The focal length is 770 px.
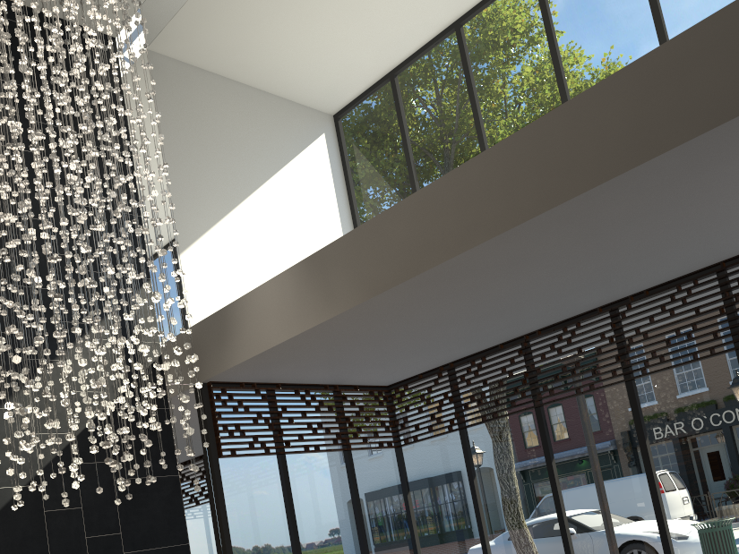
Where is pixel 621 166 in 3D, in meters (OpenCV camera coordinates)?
(1.24, -0.53, 4.04)

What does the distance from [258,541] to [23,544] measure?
1.97m

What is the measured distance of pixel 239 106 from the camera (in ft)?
26.6

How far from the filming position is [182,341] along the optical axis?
6547 millimetres

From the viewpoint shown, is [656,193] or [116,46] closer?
[656,193]

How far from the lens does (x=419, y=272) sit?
16.0 ft

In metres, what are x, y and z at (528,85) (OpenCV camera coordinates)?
(1.40, -1.64, 7.35)

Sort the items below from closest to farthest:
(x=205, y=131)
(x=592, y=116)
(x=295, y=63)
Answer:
(x=592, y=116) < (x=205, y=131) < (x=295, y=63)

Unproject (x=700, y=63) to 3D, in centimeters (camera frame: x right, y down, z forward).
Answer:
(151, -94, 384)

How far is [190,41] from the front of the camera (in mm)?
7542

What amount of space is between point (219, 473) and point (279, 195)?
9.93 feet

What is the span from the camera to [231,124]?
26.0 ft

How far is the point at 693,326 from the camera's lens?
19.3 feet

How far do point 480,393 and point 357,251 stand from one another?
2505 millimetres

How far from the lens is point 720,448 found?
5669mm

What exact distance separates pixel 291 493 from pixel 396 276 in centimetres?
266

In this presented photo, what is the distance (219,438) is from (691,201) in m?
3.91

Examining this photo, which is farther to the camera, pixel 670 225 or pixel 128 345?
pixel 128 345

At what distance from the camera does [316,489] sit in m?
6.95

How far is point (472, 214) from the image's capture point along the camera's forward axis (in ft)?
15.3

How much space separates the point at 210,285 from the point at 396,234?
99.5 inches

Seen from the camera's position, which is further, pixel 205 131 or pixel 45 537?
pixel 205 131

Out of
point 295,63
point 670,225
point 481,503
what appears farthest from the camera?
point 295,63
